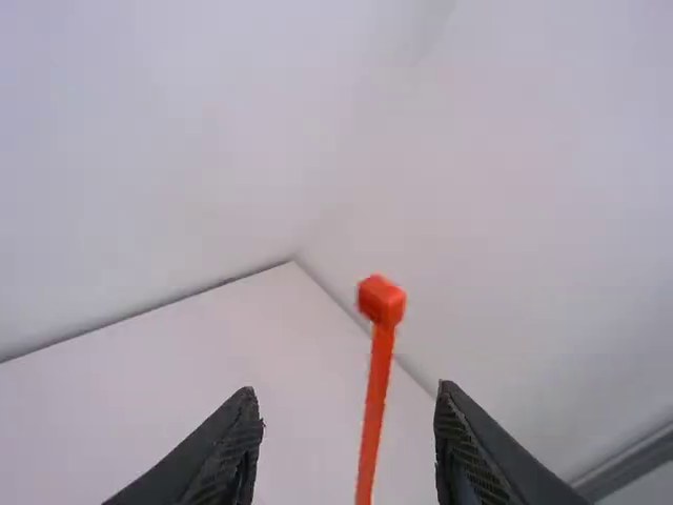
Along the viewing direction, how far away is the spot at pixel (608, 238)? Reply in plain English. 725 mm, roughly.
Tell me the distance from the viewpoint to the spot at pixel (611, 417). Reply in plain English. That's 771 mm.
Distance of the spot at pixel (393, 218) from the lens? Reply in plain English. Approximately 911 mm.
